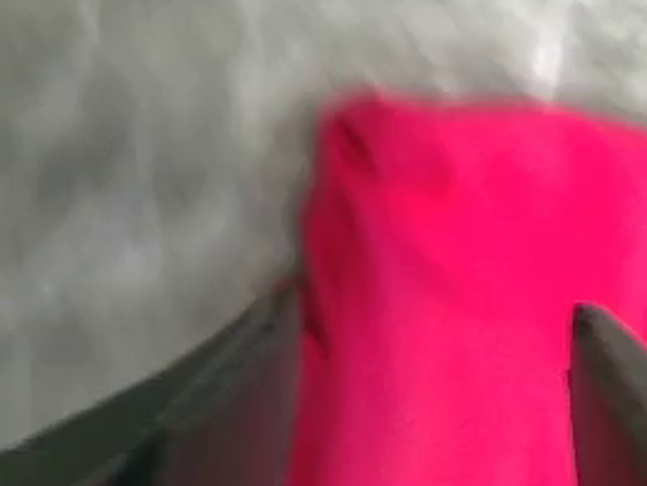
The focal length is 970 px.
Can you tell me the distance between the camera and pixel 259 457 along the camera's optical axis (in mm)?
115

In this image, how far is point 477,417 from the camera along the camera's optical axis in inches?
9.22

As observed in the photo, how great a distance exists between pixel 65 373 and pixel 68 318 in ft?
0.038

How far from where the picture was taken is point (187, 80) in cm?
19.5

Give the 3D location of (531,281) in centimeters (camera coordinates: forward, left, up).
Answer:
(24.4, -5.3, -1.0)

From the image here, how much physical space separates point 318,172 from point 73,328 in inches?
2.40

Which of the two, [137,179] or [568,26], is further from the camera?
[568,26]

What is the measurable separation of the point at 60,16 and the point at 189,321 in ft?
0.226

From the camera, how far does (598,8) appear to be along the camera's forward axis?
10.00 inches

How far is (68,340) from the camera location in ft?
0.652

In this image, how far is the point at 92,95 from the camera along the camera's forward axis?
18.5 cm

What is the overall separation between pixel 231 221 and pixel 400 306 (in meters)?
0.041

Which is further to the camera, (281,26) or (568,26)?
(568,26)

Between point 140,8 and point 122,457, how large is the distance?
0.117m

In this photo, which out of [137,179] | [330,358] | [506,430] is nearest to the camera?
[137,179]

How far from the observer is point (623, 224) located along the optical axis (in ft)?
0.856

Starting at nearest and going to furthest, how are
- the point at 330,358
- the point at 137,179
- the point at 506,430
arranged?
the point at 137,179 < the point at 330,358 < the point at 506,430

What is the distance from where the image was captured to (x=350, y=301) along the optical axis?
21.4 centimetres

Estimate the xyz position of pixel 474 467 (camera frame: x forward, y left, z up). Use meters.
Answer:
(0.239, -0.037, -0.055)

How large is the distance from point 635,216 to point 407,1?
0.311ft

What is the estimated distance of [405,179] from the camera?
0.219m

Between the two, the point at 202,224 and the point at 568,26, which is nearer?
the point at 202,224

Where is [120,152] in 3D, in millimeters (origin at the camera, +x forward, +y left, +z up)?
(192, 38, 17)
